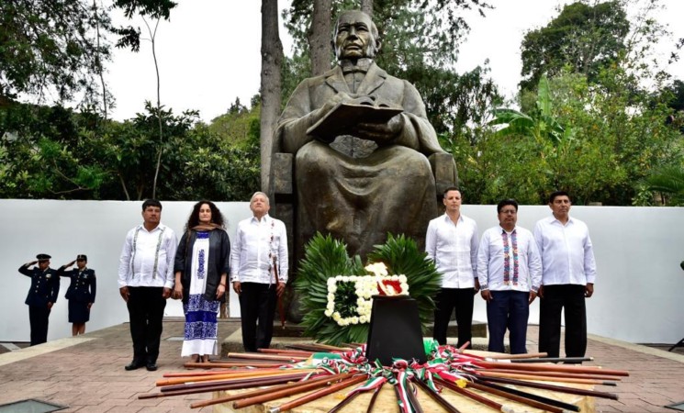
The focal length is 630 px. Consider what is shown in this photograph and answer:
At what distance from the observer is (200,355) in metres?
5.02

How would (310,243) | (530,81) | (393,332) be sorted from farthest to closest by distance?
(530,81), (310,243), (393,332)

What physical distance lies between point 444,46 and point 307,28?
370 centimetres

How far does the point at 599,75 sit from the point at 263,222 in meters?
12.7

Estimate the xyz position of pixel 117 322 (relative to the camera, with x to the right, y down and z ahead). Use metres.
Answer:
(-3.03, 1.57, 8.48)

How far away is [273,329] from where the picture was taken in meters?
4.83

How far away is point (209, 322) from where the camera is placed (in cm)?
498

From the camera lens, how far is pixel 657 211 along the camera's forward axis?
8.37m

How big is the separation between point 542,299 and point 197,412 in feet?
8.58

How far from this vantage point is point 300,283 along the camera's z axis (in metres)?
3.99

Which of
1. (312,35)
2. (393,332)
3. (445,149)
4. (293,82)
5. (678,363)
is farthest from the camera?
(293,82)

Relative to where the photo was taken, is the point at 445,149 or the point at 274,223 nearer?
the point at 274,223

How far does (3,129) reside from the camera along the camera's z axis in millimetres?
11383

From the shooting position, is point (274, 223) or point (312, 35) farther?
point (312, 35)

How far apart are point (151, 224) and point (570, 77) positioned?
18.8m

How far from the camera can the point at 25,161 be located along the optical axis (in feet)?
37.6

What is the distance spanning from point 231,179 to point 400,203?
818cm

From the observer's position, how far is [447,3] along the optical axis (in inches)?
485

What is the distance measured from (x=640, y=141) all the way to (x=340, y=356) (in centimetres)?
1410

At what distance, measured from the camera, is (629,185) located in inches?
539

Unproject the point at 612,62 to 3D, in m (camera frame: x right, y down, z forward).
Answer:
(6.51, -3.45, 15.07)

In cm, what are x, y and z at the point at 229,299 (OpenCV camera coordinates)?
(-158, 130, 875)

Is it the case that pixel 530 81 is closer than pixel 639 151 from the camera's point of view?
No
